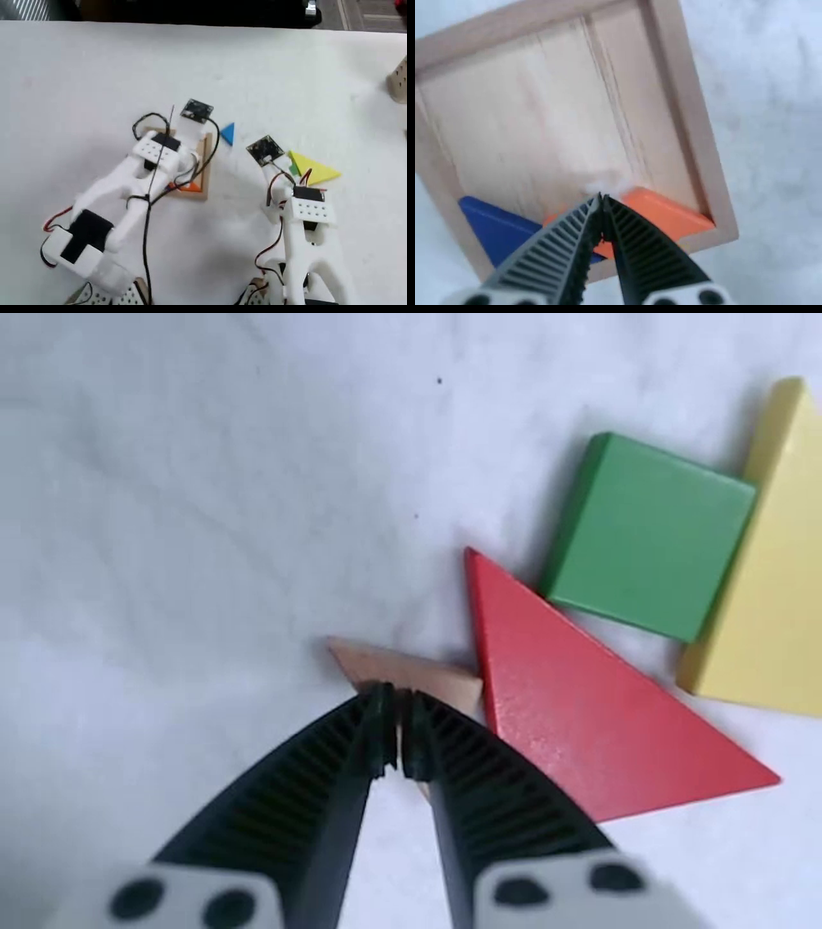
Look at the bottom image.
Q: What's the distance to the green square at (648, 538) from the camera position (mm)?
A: 116 mm
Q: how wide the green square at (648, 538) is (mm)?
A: 35 mm
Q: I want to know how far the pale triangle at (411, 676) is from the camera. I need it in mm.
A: 125 mm
